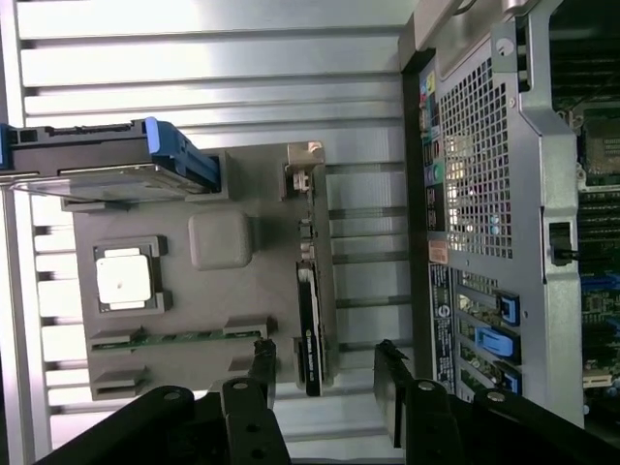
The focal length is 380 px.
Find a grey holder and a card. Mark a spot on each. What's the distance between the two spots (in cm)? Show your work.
Grey holder: at (221, 243), depth ≈ 18.8 cm
Card: at (310, 330), depth ≈ 25.8 cm
Offset across the image ≈ 7.5 cm
Depth offset = 25.8 - 18.8 = 7.0 cm
Straight-line distance = √(offset across the image² + depth offset²) = √(7.5² + 7.0²) = 10.3 cm
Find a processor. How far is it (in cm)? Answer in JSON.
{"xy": [127, 281], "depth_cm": 31.1}
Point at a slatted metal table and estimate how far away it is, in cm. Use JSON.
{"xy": [195, 68], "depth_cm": 33.0}
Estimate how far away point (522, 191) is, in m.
0.185
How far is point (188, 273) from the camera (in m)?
0.327
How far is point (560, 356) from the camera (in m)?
0.173
